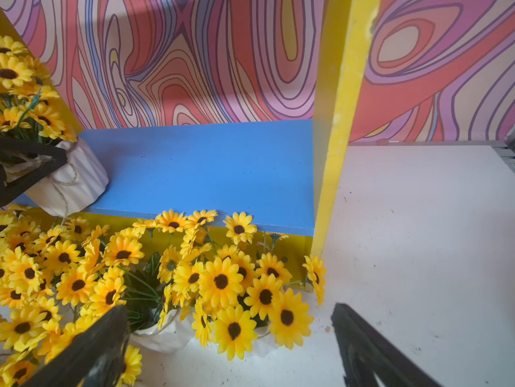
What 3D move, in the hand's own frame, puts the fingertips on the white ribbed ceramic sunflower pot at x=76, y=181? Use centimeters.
left: 20.6, down: 2.6, forward: 19.6
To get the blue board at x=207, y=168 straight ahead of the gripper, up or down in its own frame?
down
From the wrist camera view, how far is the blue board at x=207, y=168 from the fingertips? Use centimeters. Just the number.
24.1
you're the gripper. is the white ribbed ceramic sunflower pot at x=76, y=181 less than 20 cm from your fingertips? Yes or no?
no
